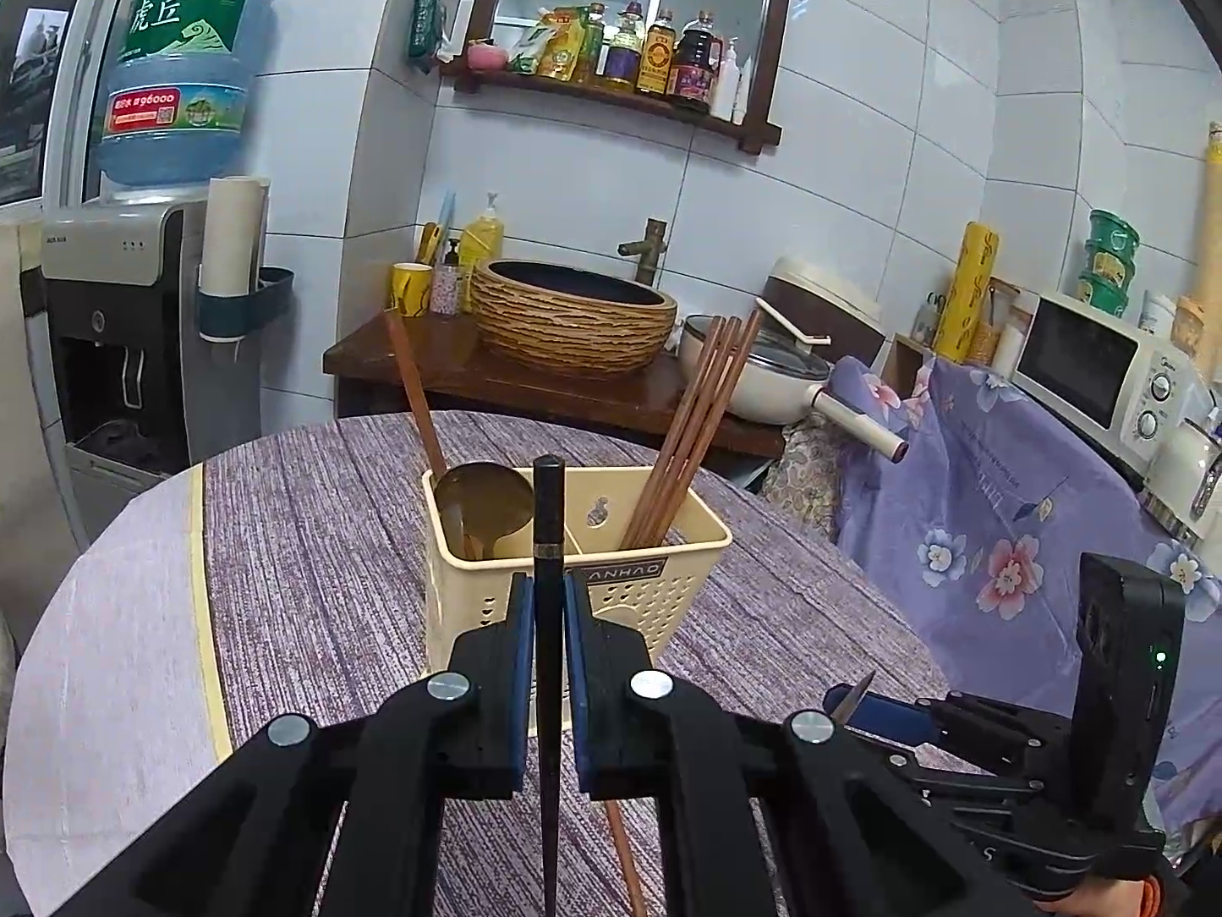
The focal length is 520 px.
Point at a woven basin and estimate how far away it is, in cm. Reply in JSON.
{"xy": [553, 317], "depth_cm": 78.0}
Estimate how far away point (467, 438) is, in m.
0.601
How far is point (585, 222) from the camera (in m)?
1.095
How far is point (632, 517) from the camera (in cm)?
29.0
